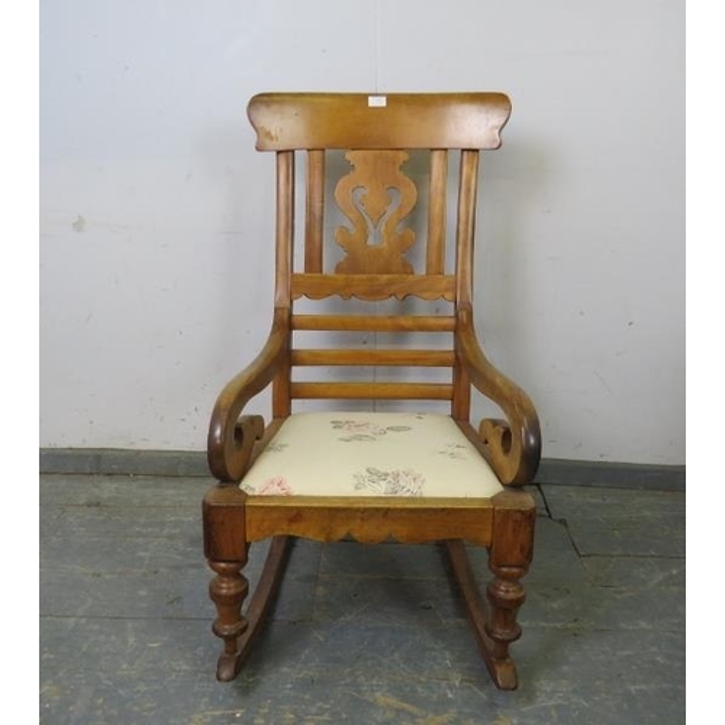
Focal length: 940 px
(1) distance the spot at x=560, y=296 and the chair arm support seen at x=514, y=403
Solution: Approx. 0.81 m.
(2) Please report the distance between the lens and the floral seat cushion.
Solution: Approx. 1.79 m.
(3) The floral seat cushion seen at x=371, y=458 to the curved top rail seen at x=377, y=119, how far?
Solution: Approx. 0.78 m.
